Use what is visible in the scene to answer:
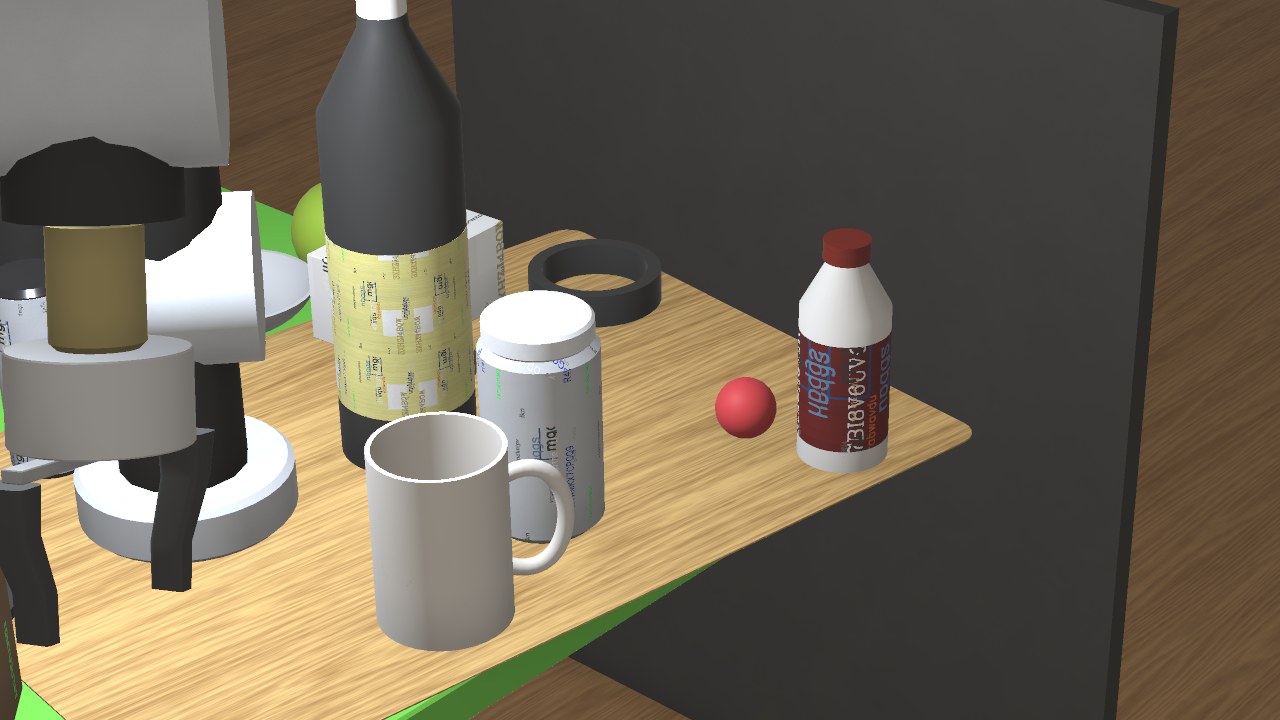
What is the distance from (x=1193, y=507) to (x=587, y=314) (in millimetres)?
1390

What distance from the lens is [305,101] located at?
3790 mm

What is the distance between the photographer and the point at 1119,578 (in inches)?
78.37

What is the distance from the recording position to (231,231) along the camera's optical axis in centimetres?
147.2

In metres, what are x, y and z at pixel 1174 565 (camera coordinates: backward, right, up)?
(-2.631, 0.552, -0.212)

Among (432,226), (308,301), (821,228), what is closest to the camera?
(432,226)

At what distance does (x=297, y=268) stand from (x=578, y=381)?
0.41m

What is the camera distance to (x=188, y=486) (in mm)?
1178

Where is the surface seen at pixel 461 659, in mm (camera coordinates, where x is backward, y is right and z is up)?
(-1436, -101, -169)

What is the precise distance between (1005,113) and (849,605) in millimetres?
510

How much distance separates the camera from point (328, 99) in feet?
5.01

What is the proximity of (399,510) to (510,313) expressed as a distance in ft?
0.53

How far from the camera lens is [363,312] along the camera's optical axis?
1.57 metres

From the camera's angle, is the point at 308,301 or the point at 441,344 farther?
the point at 308,301

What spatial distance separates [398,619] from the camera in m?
1.44

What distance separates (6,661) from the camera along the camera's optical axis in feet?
4.52

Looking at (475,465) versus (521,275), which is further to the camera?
(521,275)
